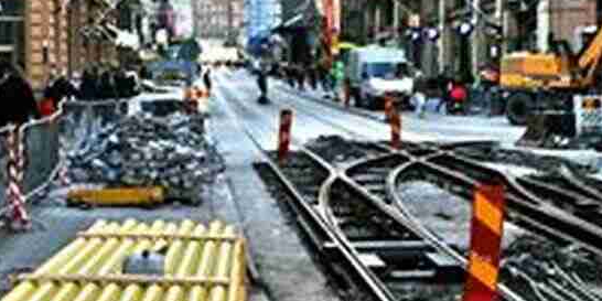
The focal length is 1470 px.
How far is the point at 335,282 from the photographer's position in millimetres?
13561

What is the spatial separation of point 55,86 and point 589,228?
20779 millimetres

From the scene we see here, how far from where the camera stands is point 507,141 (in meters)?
37.8

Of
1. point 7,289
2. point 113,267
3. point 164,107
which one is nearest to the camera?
point 113,267

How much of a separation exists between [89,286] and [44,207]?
11.1 m

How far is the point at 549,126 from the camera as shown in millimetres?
36611

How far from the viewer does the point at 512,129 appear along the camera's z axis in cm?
4498

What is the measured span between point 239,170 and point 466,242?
11.9 meters

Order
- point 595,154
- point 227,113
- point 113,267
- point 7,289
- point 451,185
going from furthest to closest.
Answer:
point 227,113 > point 595,154 > point 451,185 > point 7,289 > point 113,267

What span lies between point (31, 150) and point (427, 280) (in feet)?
23.0

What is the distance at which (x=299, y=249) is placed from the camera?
16.0m

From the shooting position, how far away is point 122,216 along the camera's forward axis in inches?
712

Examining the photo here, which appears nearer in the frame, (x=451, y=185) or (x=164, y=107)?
(x=451, y=185)

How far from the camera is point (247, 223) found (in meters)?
18.6

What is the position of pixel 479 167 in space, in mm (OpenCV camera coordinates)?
(3349, 315, 27939)

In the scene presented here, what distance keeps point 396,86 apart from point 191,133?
1477 inches

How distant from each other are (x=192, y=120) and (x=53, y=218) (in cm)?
1345

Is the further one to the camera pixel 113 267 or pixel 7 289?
pixel 7 289

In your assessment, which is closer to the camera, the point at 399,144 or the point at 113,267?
the point at 113,267

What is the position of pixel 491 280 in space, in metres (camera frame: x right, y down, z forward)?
(1.49, 1.02, 11.65)

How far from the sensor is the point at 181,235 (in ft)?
35.5

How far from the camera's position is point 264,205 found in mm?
21046

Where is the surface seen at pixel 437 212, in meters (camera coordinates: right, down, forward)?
(1.86, 0.85, 20.24)
